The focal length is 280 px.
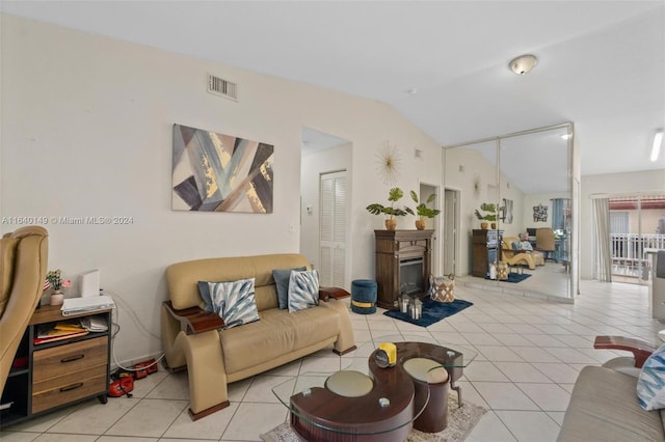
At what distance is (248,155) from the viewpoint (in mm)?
3037

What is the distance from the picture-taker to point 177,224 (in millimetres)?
2621

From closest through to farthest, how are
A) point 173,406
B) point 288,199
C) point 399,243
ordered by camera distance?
1. point 173,406
2. point 288,199
3. point 399,243

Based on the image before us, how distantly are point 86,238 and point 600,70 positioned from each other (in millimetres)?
5543

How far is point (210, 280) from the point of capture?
8.07 feet

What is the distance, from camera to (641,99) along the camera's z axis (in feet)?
11.7

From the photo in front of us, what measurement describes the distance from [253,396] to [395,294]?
2.53 m

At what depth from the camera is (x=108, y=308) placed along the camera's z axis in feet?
6.41

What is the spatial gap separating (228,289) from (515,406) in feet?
7.54

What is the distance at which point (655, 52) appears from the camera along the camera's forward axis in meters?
2.86

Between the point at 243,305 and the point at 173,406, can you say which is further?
the point at 243,305

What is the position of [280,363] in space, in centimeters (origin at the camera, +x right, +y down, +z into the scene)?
(-42, 115, 225)

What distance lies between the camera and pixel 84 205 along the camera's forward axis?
221 centimetres

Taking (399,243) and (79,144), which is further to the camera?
(399,243)

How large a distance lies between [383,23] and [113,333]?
3.56m

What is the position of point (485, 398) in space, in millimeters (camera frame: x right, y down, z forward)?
(1108, 1288, 2012)

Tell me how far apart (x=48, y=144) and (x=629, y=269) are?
31.7 feet

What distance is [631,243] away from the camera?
597 cm

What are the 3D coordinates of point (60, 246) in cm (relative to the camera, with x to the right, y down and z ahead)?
(-207, 19, 212)

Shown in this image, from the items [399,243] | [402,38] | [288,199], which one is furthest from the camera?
[399,243]

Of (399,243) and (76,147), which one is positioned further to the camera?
(399,243)

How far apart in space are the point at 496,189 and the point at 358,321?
143 inches

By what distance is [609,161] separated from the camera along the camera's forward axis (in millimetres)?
5535
